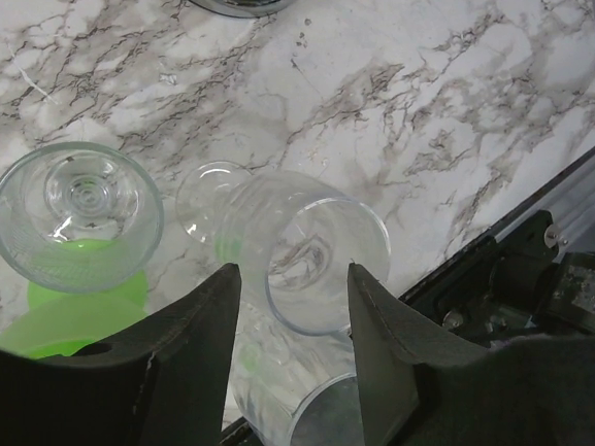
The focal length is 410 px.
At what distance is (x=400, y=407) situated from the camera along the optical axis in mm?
60

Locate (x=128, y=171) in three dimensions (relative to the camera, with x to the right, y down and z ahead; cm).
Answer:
(-7.8, -2.4, 19.0)

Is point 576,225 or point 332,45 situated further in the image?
point 576,225

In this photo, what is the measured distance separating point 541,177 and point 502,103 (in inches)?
4.62

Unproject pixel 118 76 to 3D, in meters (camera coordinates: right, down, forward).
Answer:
(-0.121, -0.099, 0.276)

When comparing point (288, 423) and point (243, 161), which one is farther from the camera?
point (243, 161)

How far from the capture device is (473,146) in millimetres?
424

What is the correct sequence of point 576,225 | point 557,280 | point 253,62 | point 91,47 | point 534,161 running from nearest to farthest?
point 91,47
point 253,62
point 557,280
point 534,161
point 576,225

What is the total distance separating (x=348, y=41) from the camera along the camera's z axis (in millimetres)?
342

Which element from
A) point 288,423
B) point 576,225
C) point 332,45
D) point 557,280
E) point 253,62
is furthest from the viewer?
point 576,225

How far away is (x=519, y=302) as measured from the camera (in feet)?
1.382

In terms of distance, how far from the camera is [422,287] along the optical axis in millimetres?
425

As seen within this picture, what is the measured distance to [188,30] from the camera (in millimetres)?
289

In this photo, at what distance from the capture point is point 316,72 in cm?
33.5

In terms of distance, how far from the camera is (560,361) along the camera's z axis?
1.25 inches

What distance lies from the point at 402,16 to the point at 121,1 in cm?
23.4

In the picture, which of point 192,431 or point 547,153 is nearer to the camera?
point 192,431

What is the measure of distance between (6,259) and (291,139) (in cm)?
21.9

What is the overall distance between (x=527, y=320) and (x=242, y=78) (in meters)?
0.392

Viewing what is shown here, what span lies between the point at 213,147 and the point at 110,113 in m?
0.073

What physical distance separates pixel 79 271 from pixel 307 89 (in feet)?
0.744

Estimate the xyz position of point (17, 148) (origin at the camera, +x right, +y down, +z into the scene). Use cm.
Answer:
(-17.8, -4.7, 26.0)

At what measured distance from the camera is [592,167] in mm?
519
